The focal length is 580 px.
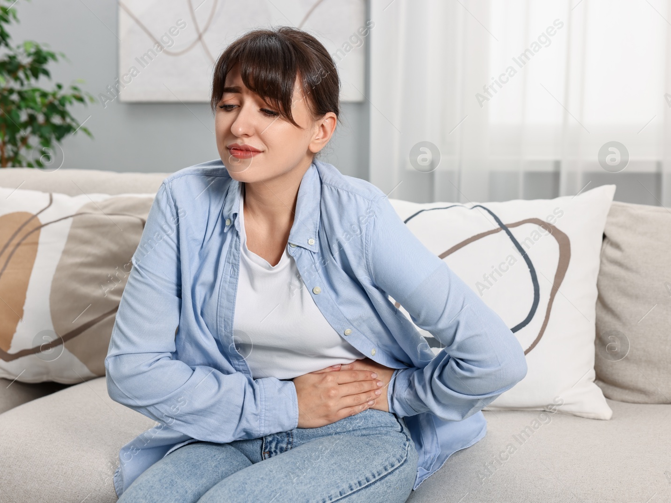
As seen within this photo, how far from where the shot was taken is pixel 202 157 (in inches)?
96.5

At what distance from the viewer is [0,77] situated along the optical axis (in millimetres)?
2080

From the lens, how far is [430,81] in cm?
206

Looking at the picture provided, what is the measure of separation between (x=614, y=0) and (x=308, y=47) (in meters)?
1.42

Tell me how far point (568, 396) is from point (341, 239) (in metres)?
0.62

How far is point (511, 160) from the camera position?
6.56 ft

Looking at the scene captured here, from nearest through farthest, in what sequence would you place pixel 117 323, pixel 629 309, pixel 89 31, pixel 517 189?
pixel 117 323
pixel 629 309
pixel 517 189
pixel 89 31

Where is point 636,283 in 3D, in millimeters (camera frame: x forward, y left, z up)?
(1232, -642, -68)

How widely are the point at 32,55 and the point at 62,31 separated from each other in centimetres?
36

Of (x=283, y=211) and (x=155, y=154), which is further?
(x=155, y=154)

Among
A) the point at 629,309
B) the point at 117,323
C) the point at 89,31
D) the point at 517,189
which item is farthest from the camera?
the point at 89,31

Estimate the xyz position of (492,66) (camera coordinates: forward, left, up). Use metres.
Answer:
(1.99, -0.54, 0.64)

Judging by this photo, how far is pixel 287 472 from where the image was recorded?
80 centimetres

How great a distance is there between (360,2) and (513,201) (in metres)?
1.22

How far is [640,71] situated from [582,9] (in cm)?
27

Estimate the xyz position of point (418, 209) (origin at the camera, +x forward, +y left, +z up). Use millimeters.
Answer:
(1337, -194, 99)

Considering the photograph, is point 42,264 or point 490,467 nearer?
point 490,467

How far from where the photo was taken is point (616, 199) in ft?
6.32

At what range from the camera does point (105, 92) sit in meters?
2.50

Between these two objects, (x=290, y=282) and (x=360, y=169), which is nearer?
(x=290, y=282)

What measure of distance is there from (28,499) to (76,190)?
0.86m

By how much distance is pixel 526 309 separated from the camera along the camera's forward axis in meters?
1.20

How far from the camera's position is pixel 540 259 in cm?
124
